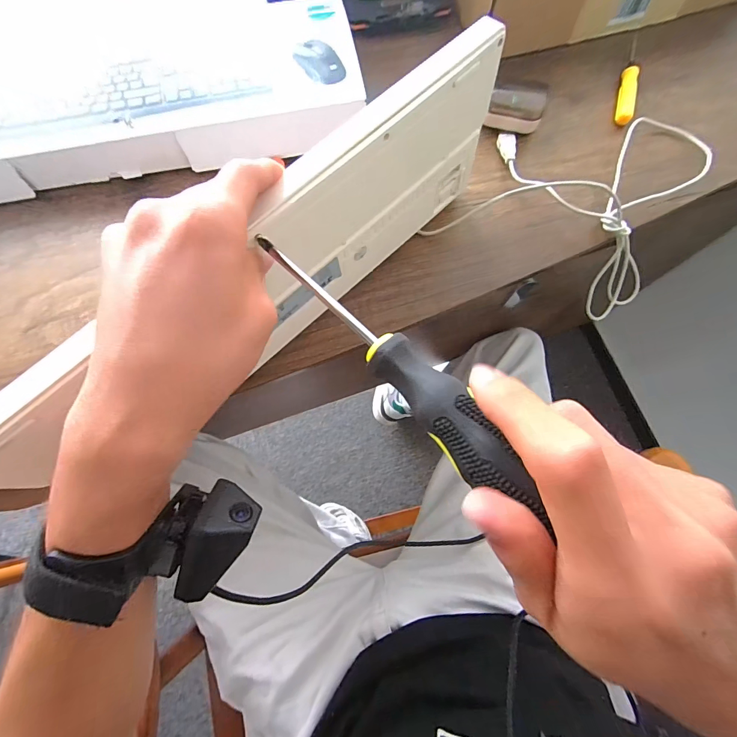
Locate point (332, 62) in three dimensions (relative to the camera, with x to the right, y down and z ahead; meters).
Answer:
(-0.036, -0.305, 0.366)

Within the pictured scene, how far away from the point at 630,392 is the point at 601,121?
922mm

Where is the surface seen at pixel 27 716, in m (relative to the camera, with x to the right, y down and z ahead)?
(-0.164, 0.168, 0.177)

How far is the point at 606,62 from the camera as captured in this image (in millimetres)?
428

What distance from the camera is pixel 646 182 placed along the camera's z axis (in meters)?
0.385

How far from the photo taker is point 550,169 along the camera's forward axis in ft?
1.274

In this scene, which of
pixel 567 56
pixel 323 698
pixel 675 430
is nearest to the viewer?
pixel 323 698

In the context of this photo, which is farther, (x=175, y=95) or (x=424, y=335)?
(x=424, y=335)

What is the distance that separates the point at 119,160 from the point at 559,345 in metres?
1.280

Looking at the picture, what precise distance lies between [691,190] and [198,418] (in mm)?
511

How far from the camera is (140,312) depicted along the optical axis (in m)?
0.141

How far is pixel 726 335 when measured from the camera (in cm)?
84.1

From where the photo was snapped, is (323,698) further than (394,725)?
Yes

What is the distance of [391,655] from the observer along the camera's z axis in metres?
0.349

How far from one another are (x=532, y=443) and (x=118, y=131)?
44.9cm

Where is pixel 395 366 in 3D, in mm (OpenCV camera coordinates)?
(12, -1, 156)

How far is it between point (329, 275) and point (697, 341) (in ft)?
3.428

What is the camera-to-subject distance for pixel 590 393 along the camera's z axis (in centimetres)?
121.9

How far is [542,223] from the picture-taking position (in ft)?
1.206

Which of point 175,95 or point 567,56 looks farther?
point 567,56

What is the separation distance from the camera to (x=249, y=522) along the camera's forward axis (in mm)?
186

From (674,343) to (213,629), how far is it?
1175 mm

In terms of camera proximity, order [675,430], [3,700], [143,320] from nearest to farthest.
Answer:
[143,320] < [3,700] < [675,430]
